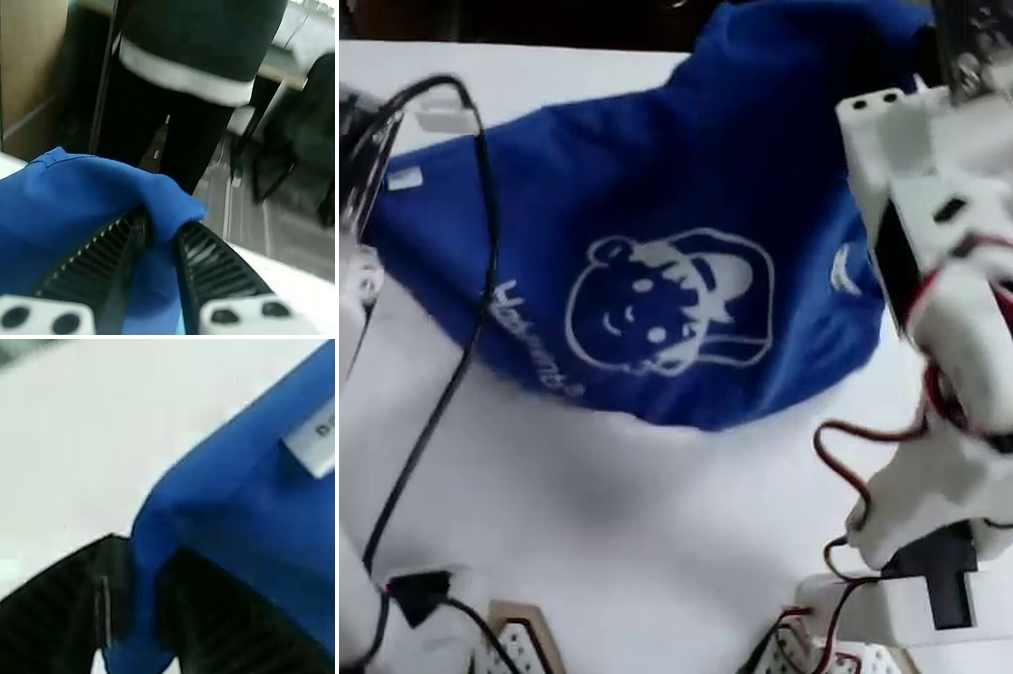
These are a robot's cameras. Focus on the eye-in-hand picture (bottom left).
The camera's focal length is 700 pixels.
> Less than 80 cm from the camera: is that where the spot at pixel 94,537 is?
Yes.
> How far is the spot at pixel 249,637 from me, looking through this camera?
About 10.6 cm.
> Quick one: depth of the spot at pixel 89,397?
About 57.9 cm.
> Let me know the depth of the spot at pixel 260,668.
About 9.9 cm.
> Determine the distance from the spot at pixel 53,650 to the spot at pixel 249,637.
About 2.9 cm.
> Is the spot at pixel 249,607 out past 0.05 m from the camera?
Yes.
